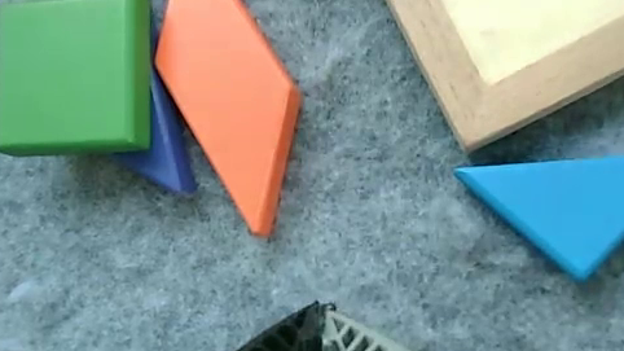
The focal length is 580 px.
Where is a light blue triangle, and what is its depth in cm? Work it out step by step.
Location: (581, 197)
Opposite edges: (579, 159), (587, 278)
Span in the image = √((587 - 579)² + (278 - 159)²) = 119 px
Physical span ≈ 2.3 cm
Distance from the camera = focal length · physical span / span in the image = 580 · 2.3 / 119 = 11.2 cm
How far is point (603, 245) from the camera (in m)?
0.111
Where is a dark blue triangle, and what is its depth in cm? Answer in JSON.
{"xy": [162, 134], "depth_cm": 13.2}
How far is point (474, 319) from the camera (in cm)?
12.4
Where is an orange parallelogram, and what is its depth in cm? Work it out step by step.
Location: (227, 79)
Opposite edges: (177, 111), (273, 52)
Span in the image = √((273 - 177)² + (111 - 52)²) = 113 px
Physical span ≈ 2.5 cm
Distance from the camera = focal length · physical span / span in the image = 580 · 2.5 / 113 = 12.8 cm
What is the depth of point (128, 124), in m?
0.125
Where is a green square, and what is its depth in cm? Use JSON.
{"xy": [73, 71], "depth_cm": 12.8}
